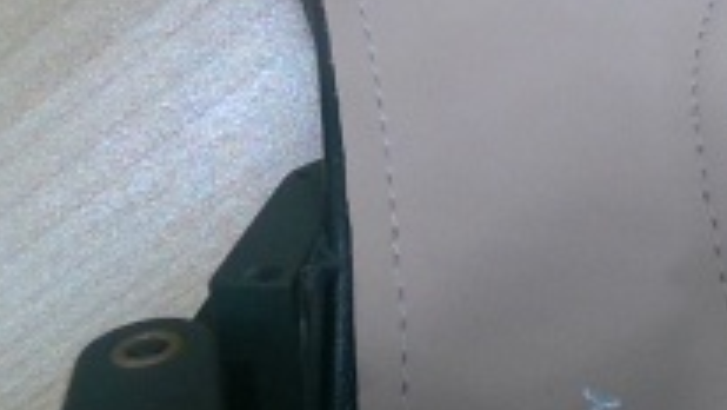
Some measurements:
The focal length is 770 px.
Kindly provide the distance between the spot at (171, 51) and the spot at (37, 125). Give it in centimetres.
around 2.0 cm
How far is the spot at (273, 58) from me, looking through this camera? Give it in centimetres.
around 11.2 cm
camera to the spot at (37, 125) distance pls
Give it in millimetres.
around 112 mm
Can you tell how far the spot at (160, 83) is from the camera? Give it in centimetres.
around 11.2 cm
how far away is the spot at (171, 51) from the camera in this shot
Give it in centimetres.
around 11.2 cm
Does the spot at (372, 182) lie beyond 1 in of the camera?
yes
